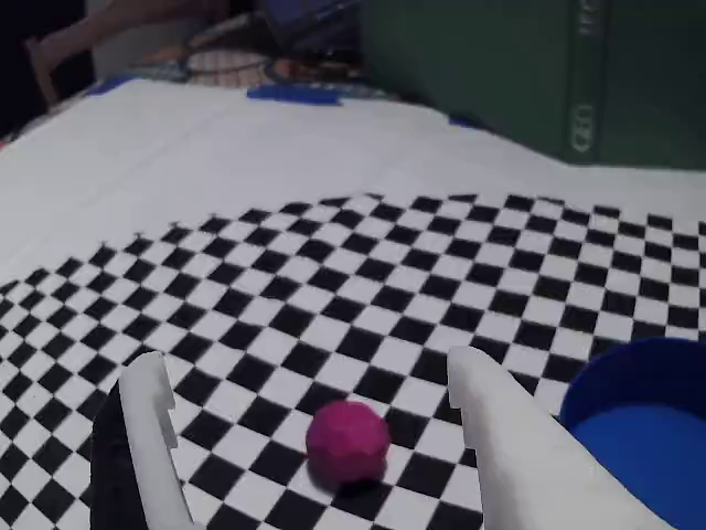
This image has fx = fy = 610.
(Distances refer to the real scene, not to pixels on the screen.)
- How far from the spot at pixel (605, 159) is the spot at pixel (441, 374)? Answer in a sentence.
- The vector from the spot at pixel (441, 374) to the spot at pixel (605, 159) has a length of 26.0 centimeters.
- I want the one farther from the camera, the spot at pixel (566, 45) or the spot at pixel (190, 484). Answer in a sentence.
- As for the spot at pixel (566, 45) and the spot at pixel (190, 484), the farther away is the spot at pixel (566, 45).
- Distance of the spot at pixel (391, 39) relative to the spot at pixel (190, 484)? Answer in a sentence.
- The segment joining the spot at pixel (190, 484) and the spot at pixel (391, 39) has a length of 45.7 centimeters.
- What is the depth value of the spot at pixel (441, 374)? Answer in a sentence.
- In this image, the depth of the spot at pixel (441, 374) is roughly 28.6 centimeters.
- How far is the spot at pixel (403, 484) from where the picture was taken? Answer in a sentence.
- Measured from the camera, the spot at pixel (403, 484) is 23.6 centimeters away.
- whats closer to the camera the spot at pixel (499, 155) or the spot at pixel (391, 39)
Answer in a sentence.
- Comparing how far the spot at pixel (499, 155) and the spot at pixel (391, 39) are from the camera, the nearer is the spot at pixel (499, 155).
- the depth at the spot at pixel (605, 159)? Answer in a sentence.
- The distance from the camera to the spot at pixel (605, 159) is 45.4 centimeters.
